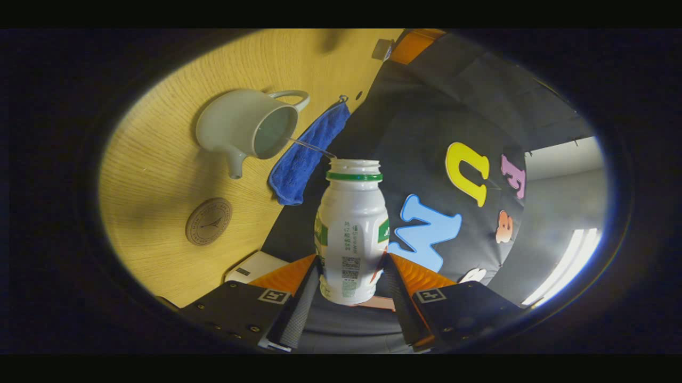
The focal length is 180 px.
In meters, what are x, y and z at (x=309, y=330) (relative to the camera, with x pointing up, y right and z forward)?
(-0.469, -0.093, 0.445)

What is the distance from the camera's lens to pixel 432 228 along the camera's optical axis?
56.2 centimetres

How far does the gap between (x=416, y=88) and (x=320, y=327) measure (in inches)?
46.10

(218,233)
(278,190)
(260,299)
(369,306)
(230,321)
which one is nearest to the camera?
(230,321)

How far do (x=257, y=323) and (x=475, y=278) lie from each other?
836 millimetres

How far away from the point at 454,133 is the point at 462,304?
0.85 meters

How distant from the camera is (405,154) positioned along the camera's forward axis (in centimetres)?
66.6

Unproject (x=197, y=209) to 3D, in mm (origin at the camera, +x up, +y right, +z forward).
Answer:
(-2, -184, 178)

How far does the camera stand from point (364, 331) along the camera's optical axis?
17.46 inches

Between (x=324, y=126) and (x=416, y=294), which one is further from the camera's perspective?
(x=324, y=126)

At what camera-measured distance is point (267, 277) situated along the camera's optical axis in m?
0.10

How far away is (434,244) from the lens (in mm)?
551

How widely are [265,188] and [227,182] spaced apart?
0.12 meters

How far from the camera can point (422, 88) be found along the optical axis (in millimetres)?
556

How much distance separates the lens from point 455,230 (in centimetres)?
56.2

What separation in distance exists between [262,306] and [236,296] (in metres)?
0.02

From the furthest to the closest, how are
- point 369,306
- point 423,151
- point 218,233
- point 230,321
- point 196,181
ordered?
point 423,151, point 369,306, point 218,233, point 196,181, point 230,321

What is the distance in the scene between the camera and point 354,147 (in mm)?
684

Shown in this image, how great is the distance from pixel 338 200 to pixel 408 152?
68.4 cm

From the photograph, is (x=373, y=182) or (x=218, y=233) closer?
(x=373, y=182)

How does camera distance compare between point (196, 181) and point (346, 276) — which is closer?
point (346, 276)

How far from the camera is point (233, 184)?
0.24 metres

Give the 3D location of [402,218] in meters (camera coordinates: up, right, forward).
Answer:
(-0.039, 0.227, 0.575)
